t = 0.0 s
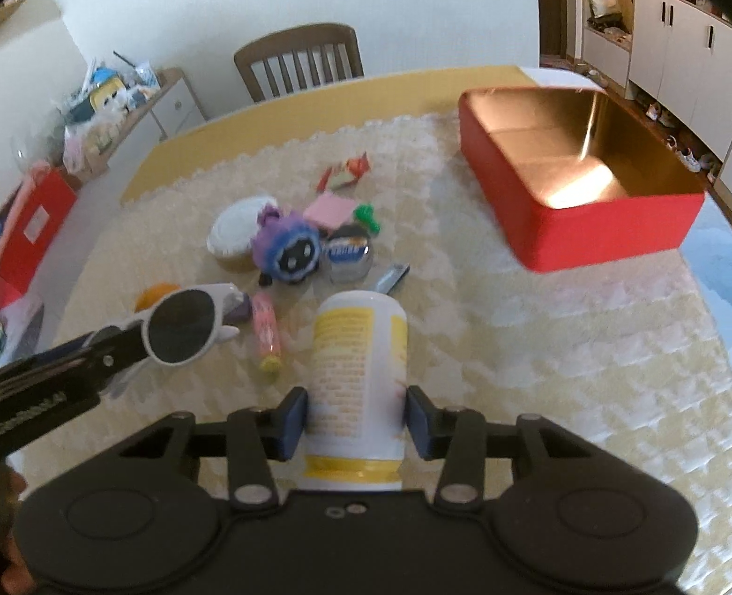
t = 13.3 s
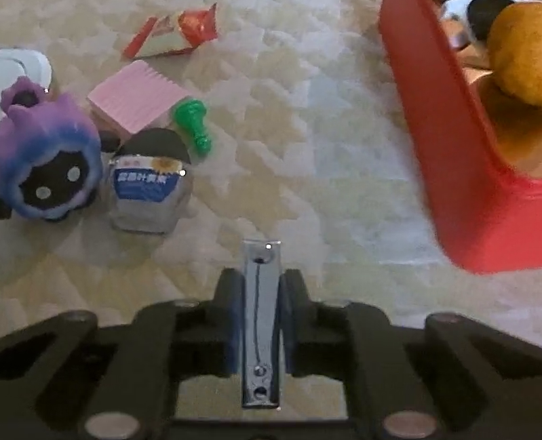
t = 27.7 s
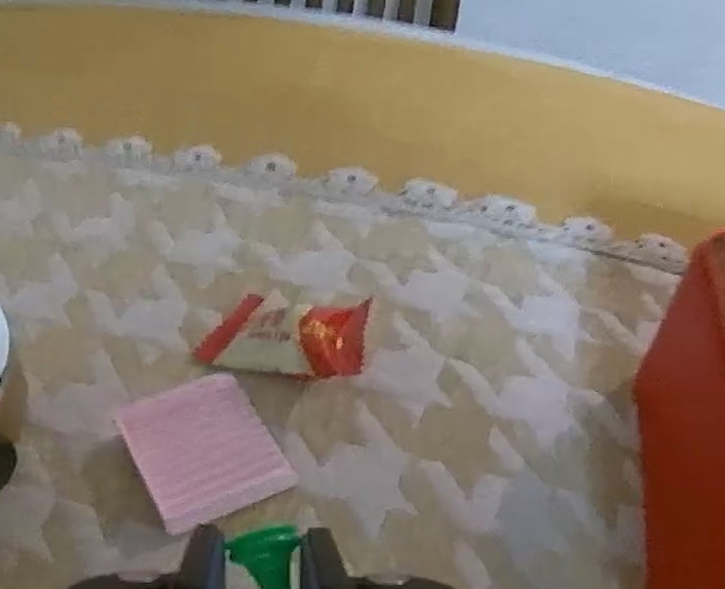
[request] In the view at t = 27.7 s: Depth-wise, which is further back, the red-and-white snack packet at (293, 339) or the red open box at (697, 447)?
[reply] The red-and-white snack packet
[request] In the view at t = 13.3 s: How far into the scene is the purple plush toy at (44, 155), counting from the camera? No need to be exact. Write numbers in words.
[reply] Eighteen centimetres
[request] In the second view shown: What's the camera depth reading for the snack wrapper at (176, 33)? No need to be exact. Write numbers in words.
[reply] Twenty-six centimetres
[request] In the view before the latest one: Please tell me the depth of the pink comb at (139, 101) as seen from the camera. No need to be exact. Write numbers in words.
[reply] Twenty-four centimetres
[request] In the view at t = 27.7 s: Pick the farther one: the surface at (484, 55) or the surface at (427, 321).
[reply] The surface at (484, 55)
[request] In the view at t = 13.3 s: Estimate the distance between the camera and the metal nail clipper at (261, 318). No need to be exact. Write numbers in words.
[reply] Twelve centimetres
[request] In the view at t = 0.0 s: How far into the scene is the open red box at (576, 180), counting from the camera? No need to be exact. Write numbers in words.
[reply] Twenty-eight centimetres
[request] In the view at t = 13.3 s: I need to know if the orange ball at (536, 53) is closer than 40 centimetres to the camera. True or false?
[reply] True
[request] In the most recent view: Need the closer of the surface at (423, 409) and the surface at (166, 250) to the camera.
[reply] The surface at (423, 409)
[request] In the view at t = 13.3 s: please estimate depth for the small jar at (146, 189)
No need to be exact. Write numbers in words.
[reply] Twenty centimetres
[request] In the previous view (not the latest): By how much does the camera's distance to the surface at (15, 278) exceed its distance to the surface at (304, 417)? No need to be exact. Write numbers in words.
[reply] Three centimetres
